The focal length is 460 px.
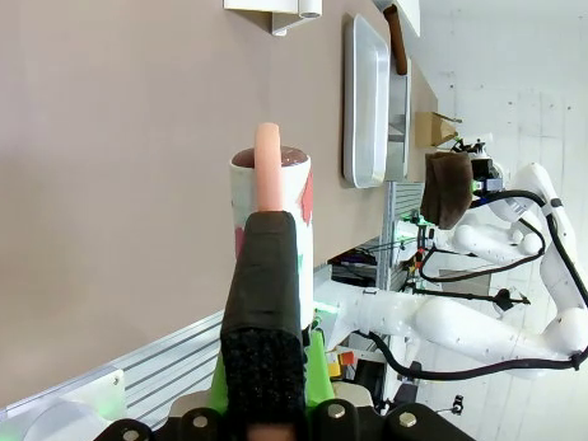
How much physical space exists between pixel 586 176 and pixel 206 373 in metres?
3.944

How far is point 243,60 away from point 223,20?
0.060 meters

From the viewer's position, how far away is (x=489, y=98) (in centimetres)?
379.8

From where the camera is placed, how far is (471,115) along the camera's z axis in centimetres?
390.0

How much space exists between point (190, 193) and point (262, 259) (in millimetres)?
346

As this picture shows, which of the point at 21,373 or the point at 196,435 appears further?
the point at 21,373

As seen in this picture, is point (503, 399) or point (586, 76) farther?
point (503, 399)

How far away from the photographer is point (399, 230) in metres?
2.305

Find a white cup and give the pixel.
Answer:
[299, 205]

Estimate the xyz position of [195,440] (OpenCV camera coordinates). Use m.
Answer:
(-0.022, 0.051, 0.096)

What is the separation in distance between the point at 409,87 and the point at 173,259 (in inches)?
78.96

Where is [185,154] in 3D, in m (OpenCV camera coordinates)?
(-0.108, -0.067, 0.446)

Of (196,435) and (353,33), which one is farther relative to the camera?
(353,33)

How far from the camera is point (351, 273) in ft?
8.035

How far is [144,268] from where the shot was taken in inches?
15.92

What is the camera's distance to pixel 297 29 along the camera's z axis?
66.8 centimetres

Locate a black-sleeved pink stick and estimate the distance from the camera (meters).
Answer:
(265, 263), 0.128 meters

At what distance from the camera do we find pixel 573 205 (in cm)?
359.9

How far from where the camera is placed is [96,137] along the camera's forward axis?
1.105ft
